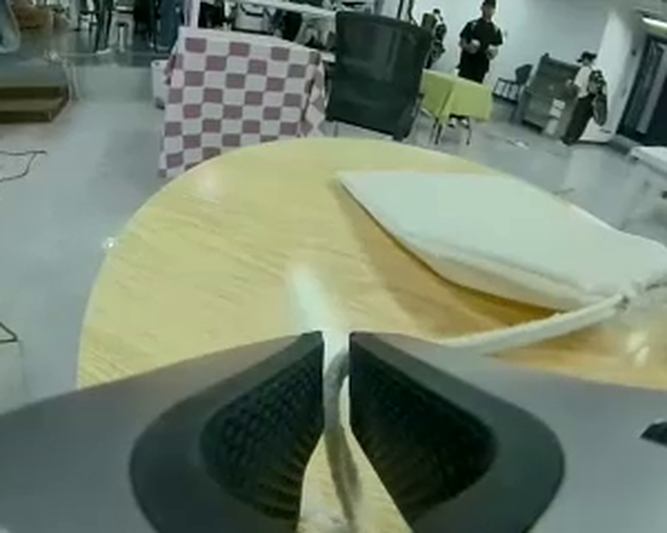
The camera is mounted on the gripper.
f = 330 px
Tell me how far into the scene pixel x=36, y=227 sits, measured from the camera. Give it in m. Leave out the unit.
1.144
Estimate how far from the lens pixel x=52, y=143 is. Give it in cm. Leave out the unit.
163.9
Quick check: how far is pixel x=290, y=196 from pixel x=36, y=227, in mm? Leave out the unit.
1460
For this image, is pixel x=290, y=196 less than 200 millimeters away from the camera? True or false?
False.
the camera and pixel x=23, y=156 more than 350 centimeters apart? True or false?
False.
